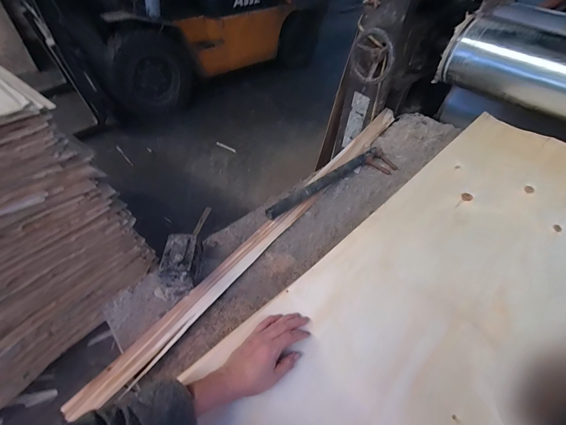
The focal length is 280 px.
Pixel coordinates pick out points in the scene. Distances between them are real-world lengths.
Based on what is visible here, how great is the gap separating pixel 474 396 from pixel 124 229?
1.16 meters

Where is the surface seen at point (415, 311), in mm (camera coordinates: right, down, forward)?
(240, 179, 503)

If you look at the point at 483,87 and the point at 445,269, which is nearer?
the point at 445,269

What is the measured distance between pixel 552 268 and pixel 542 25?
2.421 feet

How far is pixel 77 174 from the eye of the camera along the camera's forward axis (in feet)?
2.93

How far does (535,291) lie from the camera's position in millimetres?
521

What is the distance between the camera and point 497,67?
838 mm

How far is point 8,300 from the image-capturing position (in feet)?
2.85

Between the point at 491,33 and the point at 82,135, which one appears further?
the point at 82,135

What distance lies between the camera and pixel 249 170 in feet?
6.61

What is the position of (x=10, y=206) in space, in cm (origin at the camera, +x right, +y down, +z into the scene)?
(-75.8, -1.5, 77.3)

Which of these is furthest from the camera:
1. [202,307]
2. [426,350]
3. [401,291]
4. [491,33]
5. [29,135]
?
[491,33]

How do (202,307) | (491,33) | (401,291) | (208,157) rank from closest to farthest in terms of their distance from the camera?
(401,291), (202,307), (491,33), (208,157)

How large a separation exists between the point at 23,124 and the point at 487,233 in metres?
1.17

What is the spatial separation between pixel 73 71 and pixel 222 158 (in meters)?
1.10

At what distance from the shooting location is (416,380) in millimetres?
436

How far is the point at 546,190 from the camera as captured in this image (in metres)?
0.69

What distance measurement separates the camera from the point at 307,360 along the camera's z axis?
0.46 m

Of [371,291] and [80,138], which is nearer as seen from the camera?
[371,291]

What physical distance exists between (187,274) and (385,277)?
406mm

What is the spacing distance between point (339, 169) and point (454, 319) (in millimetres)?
484

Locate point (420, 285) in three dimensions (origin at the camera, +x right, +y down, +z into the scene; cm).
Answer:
(26.3, 14.0, 53.0)

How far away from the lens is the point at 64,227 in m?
0.91
